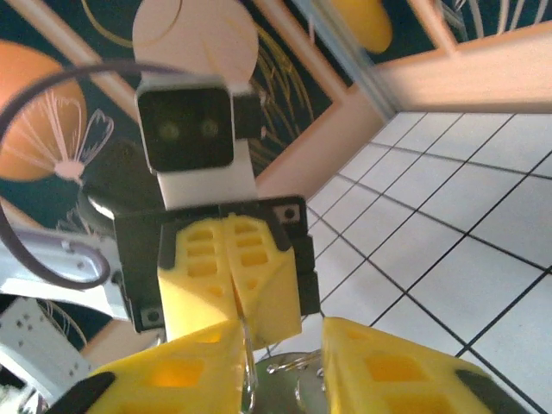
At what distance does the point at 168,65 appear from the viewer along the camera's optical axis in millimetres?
702

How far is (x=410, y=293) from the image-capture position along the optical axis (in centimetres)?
39.9

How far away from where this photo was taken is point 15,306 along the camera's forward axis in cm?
39.6

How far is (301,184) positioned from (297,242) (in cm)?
64.1

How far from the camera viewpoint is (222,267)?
0.121 meters

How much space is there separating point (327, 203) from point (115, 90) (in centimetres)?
49.3

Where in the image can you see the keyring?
(248,362)

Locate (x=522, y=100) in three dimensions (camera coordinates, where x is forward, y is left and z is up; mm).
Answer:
(492, -359, 161)

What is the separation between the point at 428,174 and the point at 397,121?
0.255 meters

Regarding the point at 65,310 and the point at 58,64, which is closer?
the point at 58,64

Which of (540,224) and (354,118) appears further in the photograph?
(354,118)

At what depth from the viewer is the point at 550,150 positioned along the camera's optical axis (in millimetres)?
399

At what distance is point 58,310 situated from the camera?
0.782 metres

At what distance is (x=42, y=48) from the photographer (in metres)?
0.645

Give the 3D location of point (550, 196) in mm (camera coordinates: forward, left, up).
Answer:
(357, -291, 15)

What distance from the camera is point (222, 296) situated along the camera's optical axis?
0.353ft

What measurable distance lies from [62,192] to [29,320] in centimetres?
38.8

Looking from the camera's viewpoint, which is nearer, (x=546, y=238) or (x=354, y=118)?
(x=546, y=238)
